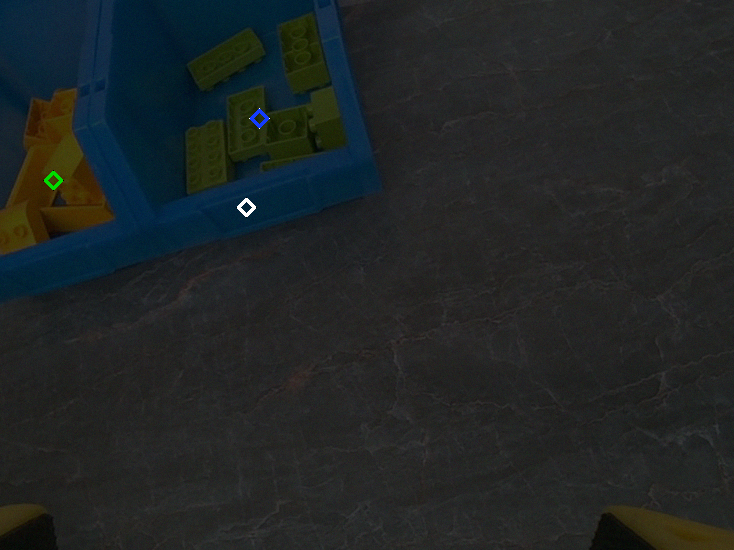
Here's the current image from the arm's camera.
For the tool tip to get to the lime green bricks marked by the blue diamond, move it 4.8 cm to the left, 3.6 cm up and 37.5 cm forward.
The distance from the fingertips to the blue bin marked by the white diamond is 27.2 cm.
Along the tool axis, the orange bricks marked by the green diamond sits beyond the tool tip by 34.3 cm.
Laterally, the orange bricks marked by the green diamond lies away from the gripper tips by 20.2 cm to the left.
